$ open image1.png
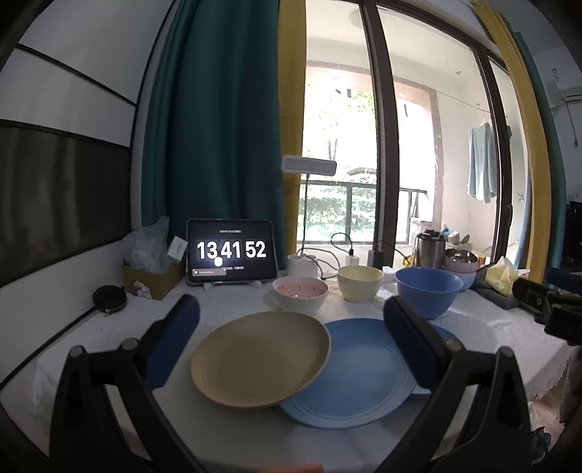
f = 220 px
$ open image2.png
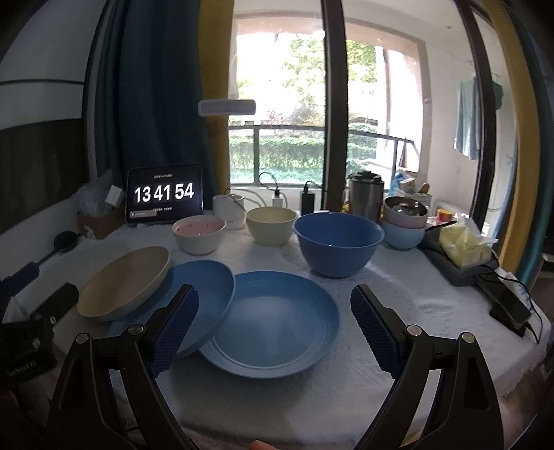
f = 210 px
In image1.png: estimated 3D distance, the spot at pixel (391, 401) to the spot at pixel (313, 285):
329 mm
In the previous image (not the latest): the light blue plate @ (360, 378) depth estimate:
242 mm
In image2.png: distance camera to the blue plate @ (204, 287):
281 mm
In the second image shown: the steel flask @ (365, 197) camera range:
442 mm
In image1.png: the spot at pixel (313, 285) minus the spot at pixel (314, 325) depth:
197 mm
